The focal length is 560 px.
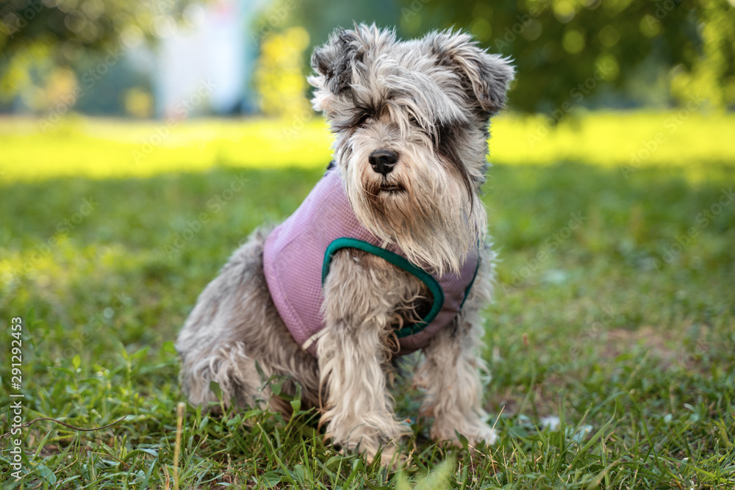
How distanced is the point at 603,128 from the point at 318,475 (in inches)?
721

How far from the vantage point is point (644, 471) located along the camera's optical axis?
221 cm

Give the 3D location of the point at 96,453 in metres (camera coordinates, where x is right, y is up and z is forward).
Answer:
(-1.19, -0.92, 2.44)

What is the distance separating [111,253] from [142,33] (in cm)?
1010

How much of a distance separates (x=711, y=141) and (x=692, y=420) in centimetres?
1309

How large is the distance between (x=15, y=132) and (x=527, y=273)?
2012 cm

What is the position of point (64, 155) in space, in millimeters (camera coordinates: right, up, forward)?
(-7348, 2173, 13461)

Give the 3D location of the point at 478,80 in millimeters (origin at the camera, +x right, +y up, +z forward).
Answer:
(466, 694, 2342)

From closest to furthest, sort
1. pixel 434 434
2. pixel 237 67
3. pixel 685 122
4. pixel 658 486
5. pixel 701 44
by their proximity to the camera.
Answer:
1. pixel 658 486
2. pixel 434 434
3. pixel 701 44
4. pixel 685 122
5. pixel 237 67

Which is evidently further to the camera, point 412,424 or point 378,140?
point 412,424

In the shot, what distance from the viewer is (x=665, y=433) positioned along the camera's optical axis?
2582mm

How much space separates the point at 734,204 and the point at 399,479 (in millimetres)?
6585

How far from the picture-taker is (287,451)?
2.55m

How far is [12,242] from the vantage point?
5852mm

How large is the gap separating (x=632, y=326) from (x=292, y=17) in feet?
109

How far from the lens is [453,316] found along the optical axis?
2.68m

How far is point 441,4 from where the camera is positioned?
6.73 metres

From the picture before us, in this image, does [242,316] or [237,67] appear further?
[237,67]

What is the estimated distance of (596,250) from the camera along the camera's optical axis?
5777 mm

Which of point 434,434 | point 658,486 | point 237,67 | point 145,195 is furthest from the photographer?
point 237,67

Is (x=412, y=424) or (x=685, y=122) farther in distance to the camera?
(x=685, y=122)

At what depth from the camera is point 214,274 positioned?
514 centimetres

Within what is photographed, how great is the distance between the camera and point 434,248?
2.43 metres
